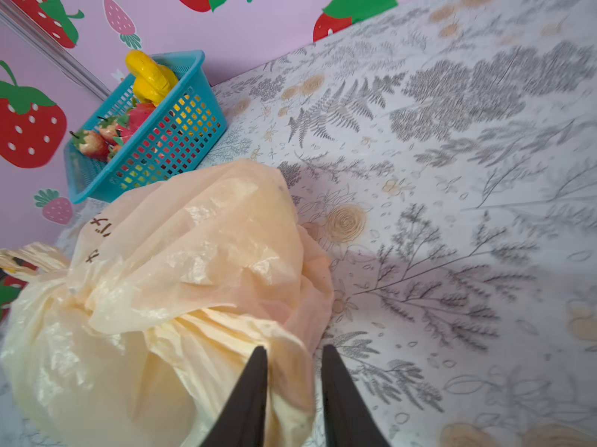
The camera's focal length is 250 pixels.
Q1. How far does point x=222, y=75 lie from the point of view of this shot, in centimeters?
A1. 58.3 centimeters

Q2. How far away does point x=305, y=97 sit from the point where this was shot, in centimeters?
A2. 36.5 centimeters

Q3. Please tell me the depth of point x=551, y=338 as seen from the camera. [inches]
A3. 5.5 inches

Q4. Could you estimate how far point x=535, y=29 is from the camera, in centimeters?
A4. 23.5 centimeters

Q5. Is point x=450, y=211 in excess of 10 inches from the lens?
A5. no

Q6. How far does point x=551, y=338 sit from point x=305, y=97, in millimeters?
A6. 348 millimeters

